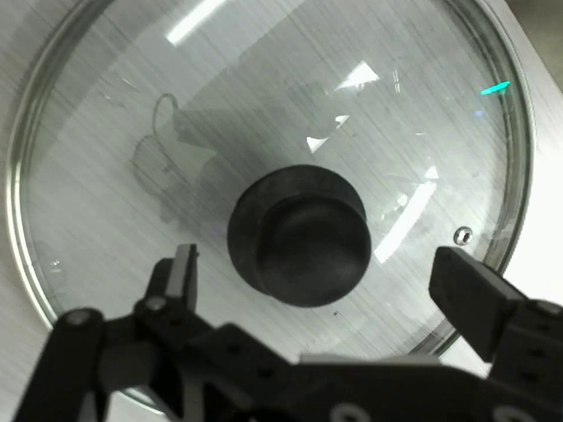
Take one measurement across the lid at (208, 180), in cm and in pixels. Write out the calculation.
Real size ≈ 26.1 cm
Opposite edges: (9, 180), (528, 180)
Size in the image = 528 − 9 = 519 px
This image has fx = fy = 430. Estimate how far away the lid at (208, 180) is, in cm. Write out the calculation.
Depth = focal length × real size ÷ size in the image = 430 × 26.1 ÷ 519 = 21.6 cm
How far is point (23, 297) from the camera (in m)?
0.219
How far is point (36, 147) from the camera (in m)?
0.199
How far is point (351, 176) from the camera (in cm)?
22.0
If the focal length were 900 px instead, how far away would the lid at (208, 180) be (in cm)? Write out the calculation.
Depth = focal length × real size ÷ size in the image = 900 × 26.1 ÷ 519 = 45.3 cm
